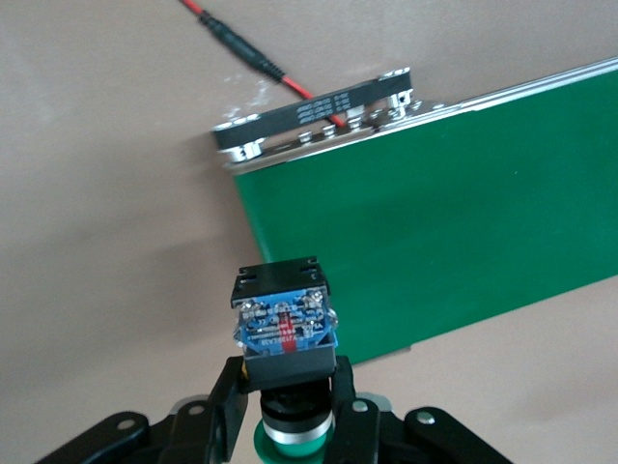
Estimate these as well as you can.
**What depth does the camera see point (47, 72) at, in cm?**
22.3cm

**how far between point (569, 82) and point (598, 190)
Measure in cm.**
7.7cm

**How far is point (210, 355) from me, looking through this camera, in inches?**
12.7in

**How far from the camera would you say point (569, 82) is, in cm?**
21.4cm

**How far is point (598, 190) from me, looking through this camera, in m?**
0.244m

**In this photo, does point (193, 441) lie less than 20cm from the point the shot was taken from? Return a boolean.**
true

